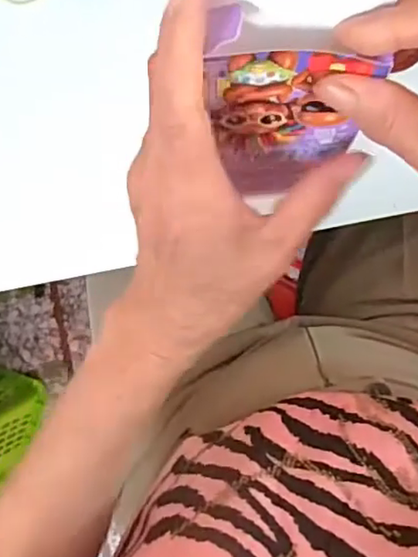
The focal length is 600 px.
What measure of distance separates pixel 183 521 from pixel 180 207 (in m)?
0.151

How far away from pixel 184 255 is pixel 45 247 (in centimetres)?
61.3

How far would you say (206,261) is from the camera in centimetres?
25.2

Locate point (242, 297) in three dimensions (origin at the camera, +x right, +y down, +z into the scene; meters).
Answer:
(0.015, 0.008, 0.267)

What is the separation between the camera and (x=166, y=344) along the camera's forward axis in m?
0.280

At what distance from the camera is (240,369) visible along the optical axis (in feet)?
1.580

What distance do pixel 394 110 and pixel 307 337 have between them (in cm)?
28.1

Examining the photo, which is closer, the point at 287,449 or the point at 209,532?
the point at 209,532

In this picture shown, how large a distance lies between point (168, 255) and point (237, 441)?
0.493ft

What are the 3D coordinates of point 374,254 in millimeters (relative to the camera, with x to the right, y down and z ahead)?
(155, -23, 567)

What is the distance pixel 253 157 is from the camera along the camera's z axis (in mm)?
272

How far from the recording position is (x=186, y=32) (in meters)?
0.188

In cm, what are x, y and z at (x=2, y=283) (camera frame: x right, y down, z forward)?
(-28.1, 0.5, 81.6)

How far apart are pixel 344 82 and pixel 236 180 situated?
8.0 cm

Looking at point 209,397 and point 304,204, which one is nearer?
point 304,204

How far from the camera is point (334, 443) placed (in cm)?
34.2

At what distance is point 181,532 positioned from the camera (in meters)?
0.277

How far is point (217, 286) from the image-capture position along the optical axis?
0.262 metres

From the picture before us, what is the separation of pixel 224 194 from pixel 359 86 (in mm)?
61

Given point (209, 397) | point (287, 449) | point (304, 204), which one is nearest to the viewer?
point (304, 204)

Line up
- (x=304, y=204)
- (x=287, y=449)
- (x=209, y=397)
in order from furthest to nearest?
1. (x=209, y=397)
2. (x=287, y=449)
3. (x=304, y=204)

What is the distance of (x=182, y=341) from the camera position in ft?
0.919

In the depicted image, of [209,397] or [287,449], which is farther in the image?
[209,397]
